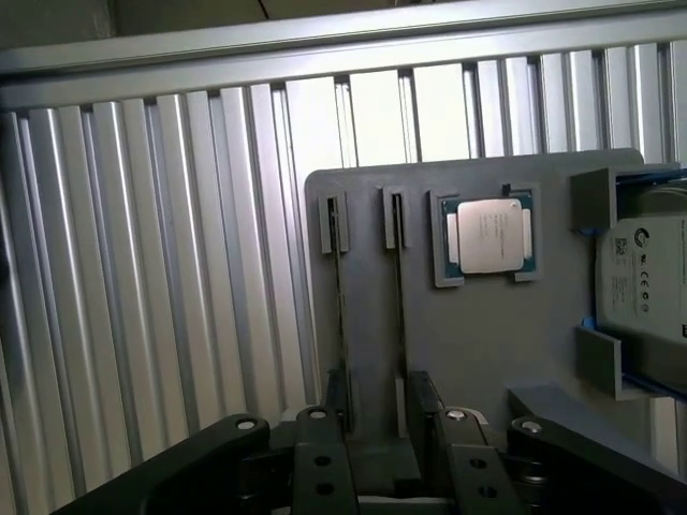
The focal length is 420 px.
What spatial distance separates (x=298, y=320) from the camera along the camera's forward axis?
27.2 centimetres

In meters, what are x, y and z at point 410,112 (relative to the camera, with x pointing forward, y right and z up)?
(0.264, 0.043, 0.094)

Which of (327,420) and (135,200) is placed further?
(135,200)

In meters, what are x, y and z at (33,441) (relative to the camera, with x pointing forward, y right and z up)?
(0.276, -0.204, -0.119)

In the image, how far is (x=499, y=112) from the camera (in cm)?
26.2

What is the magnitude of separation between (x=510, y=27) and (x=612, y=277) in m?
0.164

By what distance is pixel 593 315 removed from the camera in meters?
0.259

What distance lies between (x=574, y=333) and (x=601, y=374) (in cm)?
3.1

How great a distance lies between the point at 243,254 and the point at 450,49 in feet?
0.598

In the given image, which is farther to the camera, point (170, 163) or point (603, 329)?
point (170, 163)

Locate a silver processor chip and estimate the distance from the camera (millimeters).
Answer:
(490, 236), 243 millimeters

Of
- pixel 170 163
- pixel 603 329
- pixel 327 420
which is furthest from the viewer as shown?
pixel 170 163

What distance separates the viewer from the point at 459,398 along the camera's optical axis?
10.32 inches

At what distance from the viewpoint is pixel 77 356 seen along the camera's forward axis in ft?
0.899

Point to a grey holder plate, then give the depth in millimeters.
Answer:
[483, 355], 261 millimeters

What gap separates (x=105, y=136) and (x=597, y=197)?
296 mm

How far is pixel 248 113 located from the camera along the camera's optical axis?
26.7cm

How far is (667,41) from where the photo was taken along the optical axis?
0.260 metres

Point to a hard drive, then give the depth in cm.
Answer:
[644,280], 21.2 cm

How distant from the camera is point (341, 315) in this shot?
0.257m
